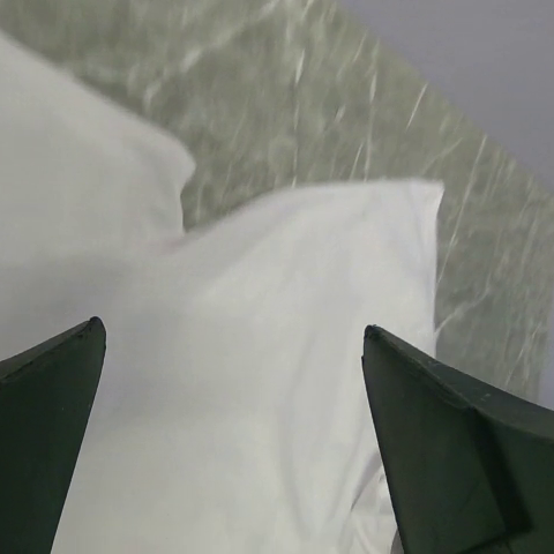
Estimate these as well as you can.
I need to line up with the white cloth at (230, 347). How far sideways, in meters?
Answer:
left 0.011 m
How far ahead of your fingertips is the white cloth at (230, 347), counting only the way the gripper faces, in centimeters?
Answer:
~10.4 cm
